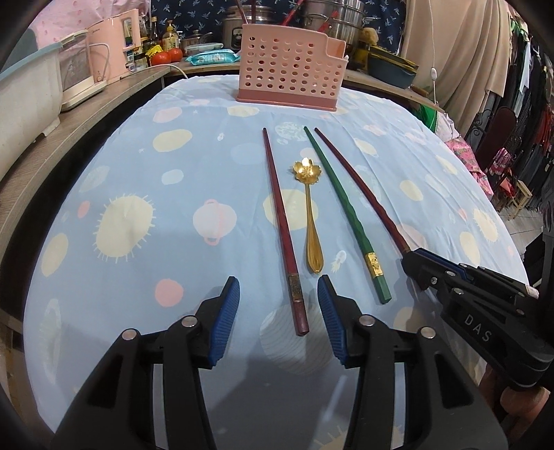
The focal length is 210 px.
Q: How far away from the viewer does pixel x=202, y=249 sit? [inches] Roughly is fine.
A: 6 in
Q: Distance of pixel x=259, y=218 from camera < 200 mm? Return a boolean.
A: true
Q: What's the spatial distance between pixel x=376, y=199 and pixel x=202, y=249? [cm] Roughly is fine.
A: 16 cm
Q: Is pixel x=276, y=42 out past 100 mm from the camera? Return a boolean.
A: true
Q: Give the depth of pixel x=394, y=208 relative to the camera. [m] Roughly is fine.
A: 0.19 m
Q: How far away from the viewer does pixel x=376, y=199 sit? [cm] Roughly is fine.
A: 19 cm
